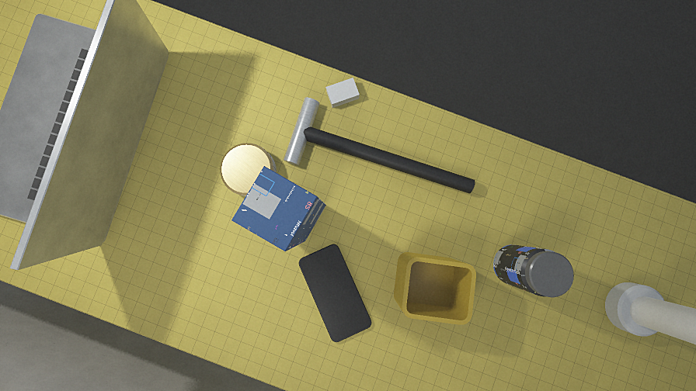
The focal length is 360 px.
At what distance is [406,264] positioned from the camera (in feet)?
1.723

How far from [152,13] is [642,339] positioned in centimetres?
99.4

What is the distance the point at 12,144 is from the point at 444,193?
719 millimetres

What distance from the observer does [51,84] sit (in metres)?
0.608

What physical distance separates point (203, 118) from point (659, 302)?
0.762 metres

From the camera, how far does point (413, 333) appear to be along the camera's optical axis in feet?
1.964

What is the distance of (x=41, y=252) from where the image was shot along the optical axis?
42.4 centimetres

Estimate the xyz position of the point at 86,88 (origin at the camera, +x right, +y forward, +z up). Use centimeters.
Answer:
(-29.5, 41.1, 12.0)

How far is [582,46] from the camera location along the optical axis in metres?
1.295

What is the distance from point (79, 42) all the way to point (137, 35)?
213 mm

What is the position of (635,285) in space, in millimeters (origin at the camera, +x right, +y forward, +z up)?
(458, 581, -143)

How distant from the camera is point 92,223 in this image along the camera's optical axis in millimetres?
536

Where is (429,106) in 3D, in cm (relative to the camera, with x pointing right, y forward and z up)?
(13.9, 62.6, 15.3)

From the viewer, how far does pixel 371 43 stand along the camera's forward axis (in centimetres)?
128.5

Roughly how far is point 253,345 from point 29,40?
633 millimetres

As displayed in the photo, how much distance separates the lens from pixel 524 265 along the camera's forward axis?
0.507 metres

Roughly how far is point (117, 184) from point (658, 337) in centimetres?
91.6

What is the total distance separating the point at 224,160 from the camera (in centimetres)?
58.0
